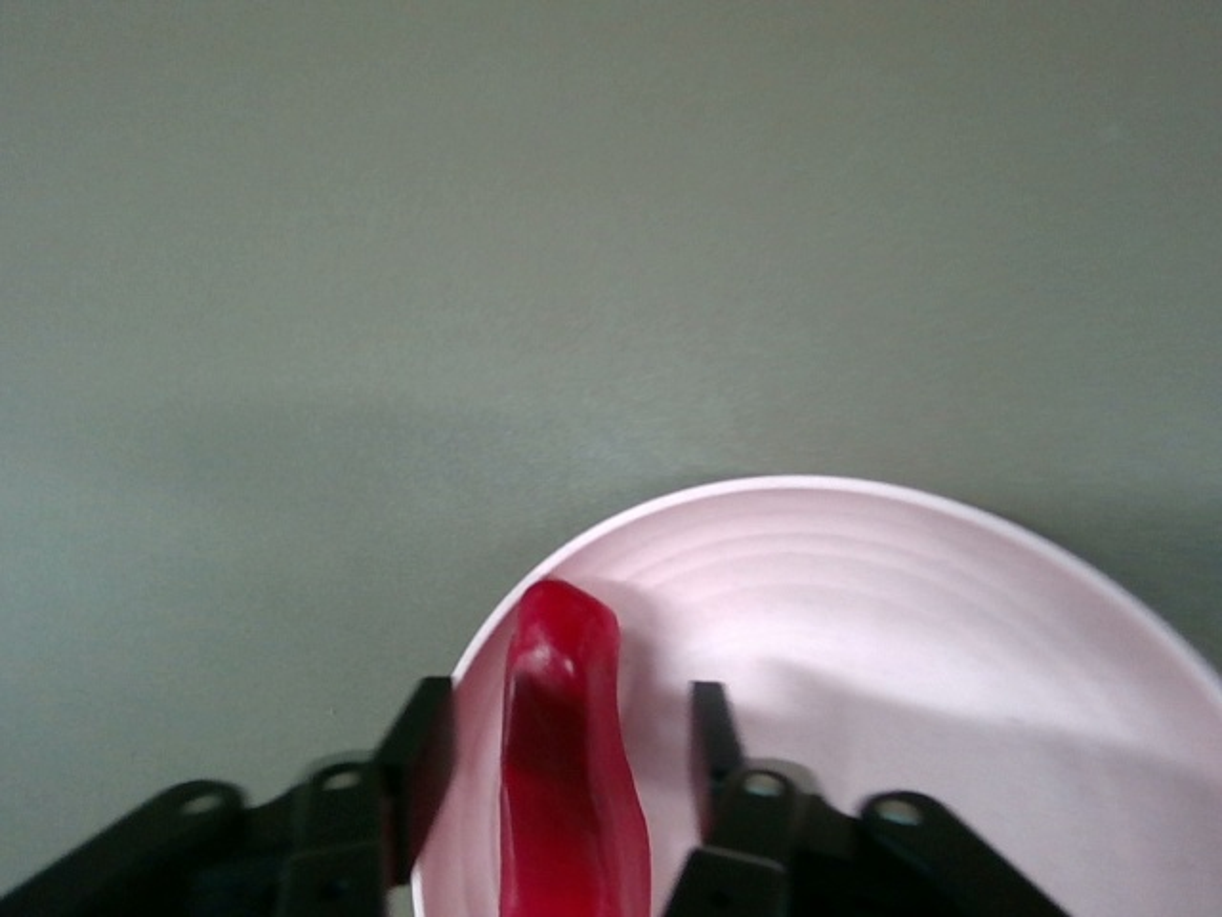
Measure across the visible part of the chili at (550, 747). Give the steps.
True size ≈ 2.9 cm
Edge pixels: (503, 747), (623, 747)
Size in the image = 623 - 503 = 120 px
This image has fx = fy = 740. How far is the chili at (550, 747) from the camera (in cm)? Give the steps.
Depth = focal length * true size / size in the image = 740 * 2.9 / 120 = 17.9 cm
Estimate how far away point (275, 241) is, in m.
0.252
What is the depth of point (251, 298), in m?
0.255
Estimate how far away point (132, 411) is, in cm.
26.9
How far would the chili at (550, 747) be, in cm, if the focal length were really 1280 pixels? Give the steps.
Depth = focal length * true size / size in the image = 1280 * 2.9 / 120 = 30.9 cm
